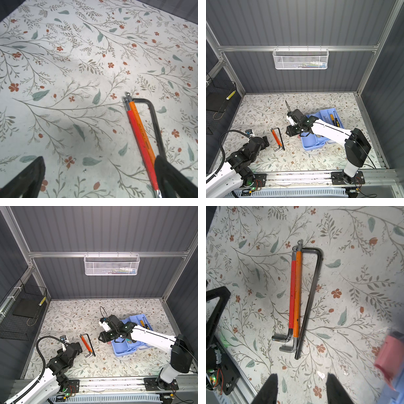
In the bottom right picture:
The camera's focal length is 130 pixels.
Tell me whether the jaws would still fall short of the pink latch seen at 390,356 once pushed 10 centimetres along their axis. Nope.
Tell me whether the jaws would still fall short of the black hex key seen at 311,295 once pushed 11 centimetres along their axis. Yep.
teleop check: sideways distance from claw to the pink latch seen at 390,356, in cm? Roughly 12.1 centimetres right for the pink latch seen at 390,356.
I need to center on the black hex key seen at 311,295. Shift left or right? Hmm, right.
